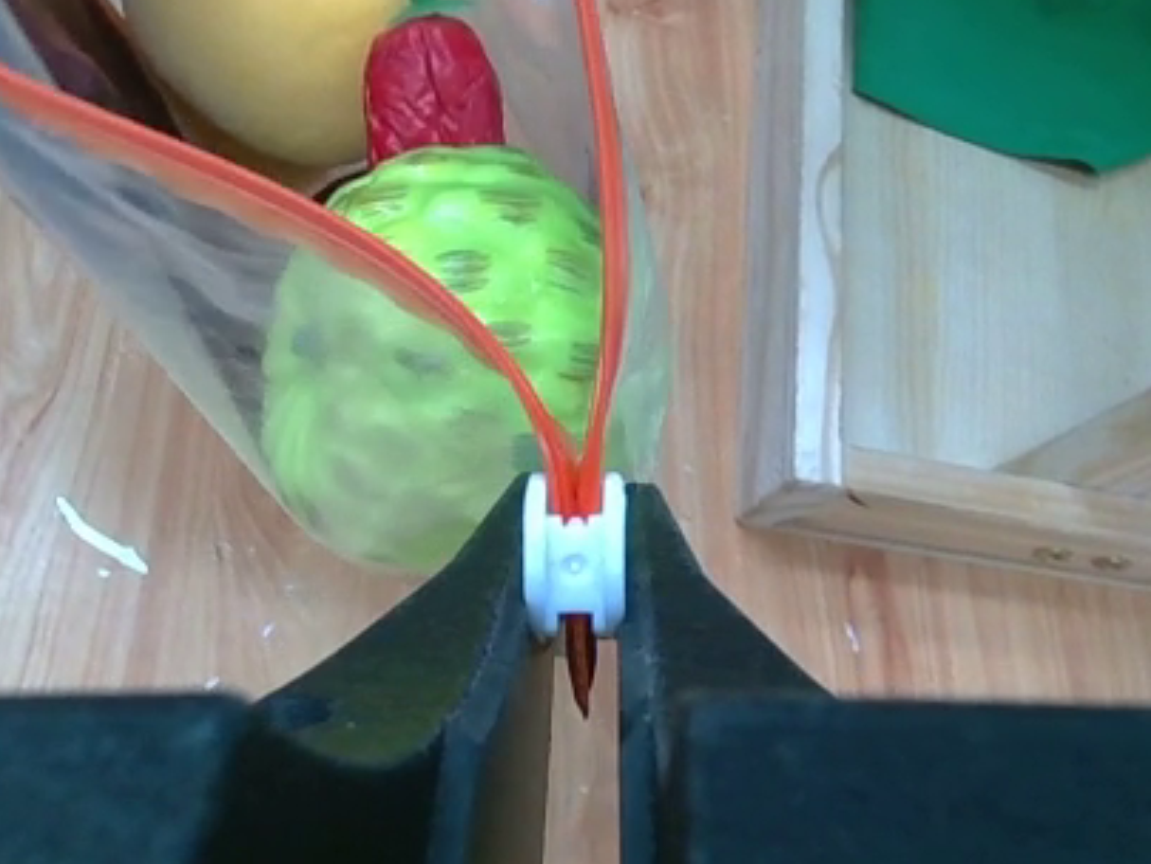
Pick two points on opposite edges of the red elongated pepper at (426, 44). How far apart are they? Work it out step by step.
Actual span ~ 2.0 cm
Endpoints: (371, 49), (478, 41)
Span in the image = sqrt((478 - 371)**2 + (49 - 41)**2) = 107 px
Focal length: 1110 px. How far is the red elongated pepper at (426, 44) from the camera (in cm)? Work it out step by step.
Depth = focal length * actual span / span in the image = 1110 * 2.0 / 107 = 20.7 cm
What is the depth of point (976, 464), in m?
0.415
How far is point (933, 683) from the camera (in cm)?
38.1
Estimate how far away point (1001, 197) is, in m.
0.468
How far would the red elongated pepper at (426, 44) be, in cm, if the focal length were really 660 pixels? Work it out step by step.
Depth = focal length * actual span / span in the image = 660 * 2.0 / 107 = 12.3 cm
